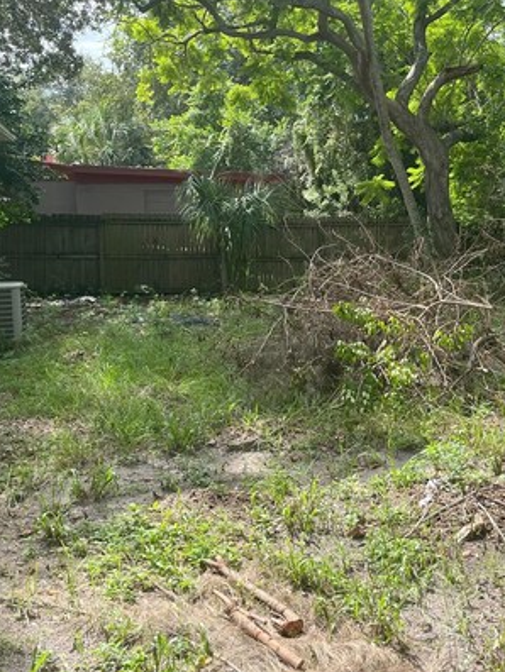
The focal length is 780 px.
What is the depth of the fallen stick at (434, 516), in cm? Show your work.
Opposite edges: (405, 534), (465, 495)
True size ≈ 35.6 cm
Size in the image = √((465 - 405)² + (534 - 495)²) = 72 px
Distance = focal length × true size / size in the image = 780 × 35.6 / 72 = 385.7 cm
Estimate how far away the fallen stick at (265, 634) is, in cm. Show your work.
Opposite edges: (214, 595), (304, 667)
True size ≈ 42.0 cm
Size in the image = √((304 - 214)² + (667 - 595)²) = 115 px
Distance = focal length × true size / size in the image = 780 × 42.0 / 115 = 284.9 cm
